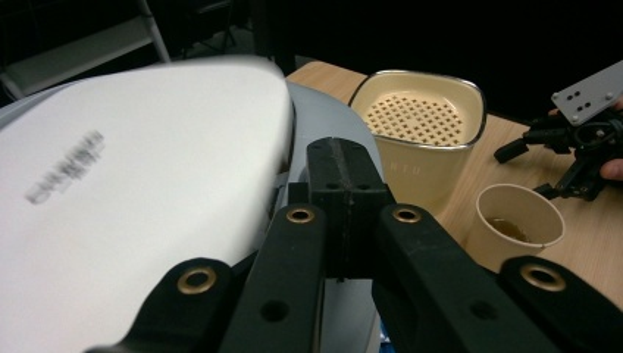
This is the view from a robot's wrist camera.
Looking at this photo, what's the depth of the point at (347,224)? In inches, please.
3.4 inches
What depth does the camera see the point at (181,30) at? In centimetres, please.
209.7 centimetres
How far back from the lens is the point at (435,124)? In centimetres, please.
37.0 centimetres
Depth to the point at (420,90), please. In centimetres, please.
40.5 centimetres
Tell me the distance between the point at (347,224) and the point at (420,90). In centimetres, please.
36.5 centimetres
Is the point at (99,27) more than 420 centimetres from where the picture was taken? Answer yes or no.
no
